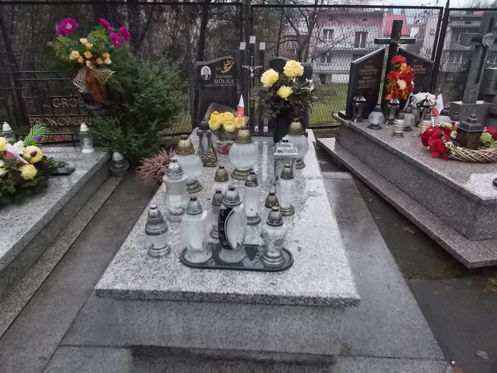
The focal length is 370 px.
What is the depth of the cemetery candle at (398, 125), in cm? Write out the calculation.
Edges: (400, 111), (397, 137)
Real size ≈ 22.7 cm
Apparent size = √((400 − 397)² + (137 − 111)²) = 26 px
Depth = focal length × real size / apparent size = 370 × 22.7 / 26 = 323.0 cm
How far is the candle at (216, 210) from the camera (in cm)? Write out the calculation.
Edges: (218, 188), (212, 238)
Real size ≈ 24.4 cm
Apparent size = √((218 − 212)² + (238 − 188)²) = 50 px
Depth = focal length × real size / apparent size = 370 × 24.4 / 50 = 180.6 cm
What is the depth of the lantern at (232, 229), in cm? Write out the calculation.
Edges: (232, 185), (232, 262)
Real size ≈ 33.1 cm
Apparent size = 262 − 185 = 77 px
Depth = focal length × real size / apparent size = 370 × 33.1 / 77 = 159.1 cm
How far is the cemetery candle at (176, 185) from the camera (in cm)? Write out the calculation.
Edges: (174, 157), (178, 222)
Real size ≈ 31.5 cm
Apparent size = √((178 − 174)² + (222 − 157)²) = 65 px
Depth = focal length × real size / apparent size = 370 × 31.5 / 65 = 179.3 cm
